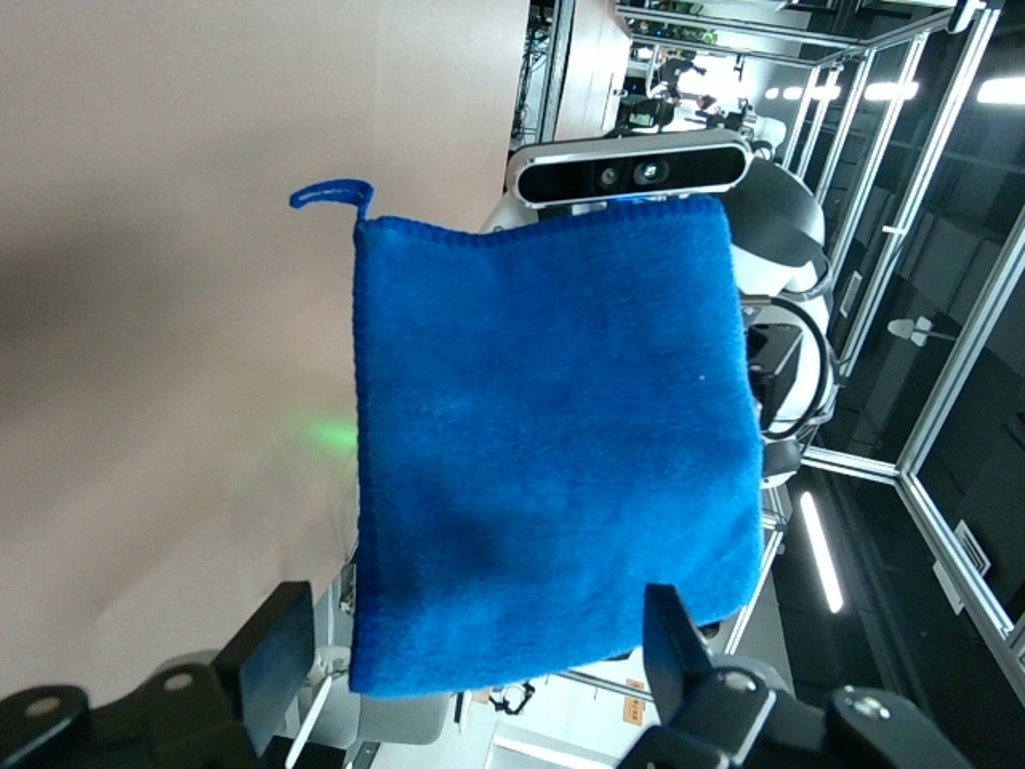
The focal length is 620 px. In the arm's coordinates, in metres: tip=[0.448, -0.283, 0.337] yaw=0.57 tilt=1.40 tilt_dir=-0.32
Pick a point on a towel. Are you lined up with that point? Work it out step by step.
Towel: at (561, 444)
Spot straight below the gripper: (478, 626)
Error right in the picture ≈ 0.042 m
Error up in the picture ≈ 0.032 m
Picture right, in the arm's axes = (cos(yaw), sin(yaw)) = (cos(0.57), sin(0.57)) = (0.842, 0.540)
Picture up, in the arm's axes = (-sin(yaw), cos(yaw)) = (-0.540, 0.842)
Move = error right * picture right + error up * picture up = 0.042 * (0.842, 0.540) + 0.032 * (-0.540, 0.842) = (0.018, 0.050) m
Target = tip + move = (0.448, -0.283) + (0.018, 0.050) = (0.466, -0.233) m
Length of the move = sqrt(0.018^2 + 0.050^2) = 0.053 m
Lined up (within 0.02 m)? 0.053 >= 0.02, so no
